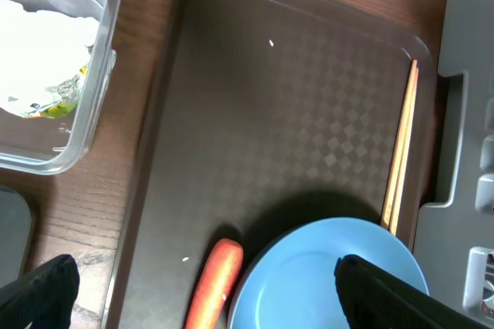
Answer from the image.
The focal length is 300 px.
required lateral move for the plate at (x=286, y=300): right
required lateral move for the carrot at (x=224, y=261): right
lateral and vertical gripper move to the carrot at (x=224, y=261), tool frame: right: 1 cm, down: 12 cm
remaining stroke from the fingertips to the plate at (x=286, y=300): 14 cm
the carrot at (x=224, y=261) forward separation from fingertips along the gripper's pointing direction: 13 cm
